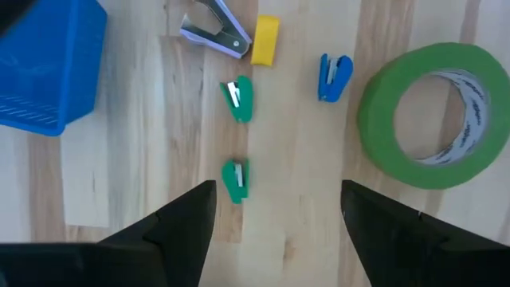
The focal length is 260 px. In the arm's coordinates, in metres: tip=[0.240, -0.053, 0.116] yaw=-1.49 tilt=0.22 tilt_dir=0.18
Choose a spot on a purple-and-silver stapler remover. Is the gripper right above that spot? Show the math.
Purple-and-silver stapler remover: at (233, 41)
Where the gripper would land: (271, 148)
Gap right in the image ≈ -0.031 m
Gap up in the image ≈ 0.090 m
Image right, in the arm's axes = (cos(yaw), sin(yaw)) = (cos(-1.49), sin(-1.49)) = (0.081, -0.997)
Image up, in the arm's axes = (-sin(yaw), cos(yaw)) = (0.997, 0.081)
Move = gap right * image right + gap up * image up = -0.031 * (0.081, -0.997) + 0.090 * (0.997, 0.081) = (0.087, 0.038) m
Target = tip + move = (0.240, -0.053) + (0.087, 0.038) = (0.327, -0.015) m
Length of the move = sqrt(0.087^2 + 0.038^2) = 0.095 m
Lined up (within 0.02 m)? 0.095 >= 0.02, so no
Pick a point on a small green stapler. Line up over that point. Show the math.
Small green stapler: at (235, 179)
Where the gripper would land: (271, 148)
Gap right in the image ≈ -0.032 m
Gap up in the image ≈ -0.025 m
Image right, in the arm's axes = (cos(yaw), sin(yaw)) = (cos(-1.49), sin(-1.49)) = (0.081, -0.997)
Image up, in the arm's axes = (-sin(yaw), cos(yaw)) = (0.997, 0.081)
Move = gap right * image right + gap up * image up = -0.032 * (0.081, -0.997) + (-0.025) * (0.997, 0.081) = (-0.028, 0.030) m
Target = tip + move = (0.240, -0.053) + (-0.028, 0.030) = (0.212, -0.023) m
Length of the move = sqrt((-0.028)^2 + 0.030^2) = 0.041 m
Lined up before the move (within 0.02 m)? 0.041 >= 0.02, so no
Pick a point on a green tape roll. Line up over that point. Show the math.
Green tape roll: at (434, 115)
Where the gripper would land: (271, 148)
Gap right in the image ≈ 0.150 m
Gap up in the image ≈ 0.029 m
Image right, in the arm's axes = (cos(yaw), sin(yaw)) = (cos(-1.49), sin(-1.49)) = (0.081, -0.997)
Image up, in the arm's axes = (-sin(yaw), cos(yaw)) = (0.997, 0.081)
Move = gap right * image right + gap up * image up = 0.150 * (0.081, -0.997) + 0.029 * (0.997, 0.081) = (0.041, -0.147) m
Target = tip + move = (0.240, -0.053) + (0.041, -0.147) = (0.281, -0.200) m
Length of the move = sqrt(0.041^2 + (-0.147)^2) = 0.153 m
Lined up before the move (within 0.02 m)? 0.153 >= 0.02, so no
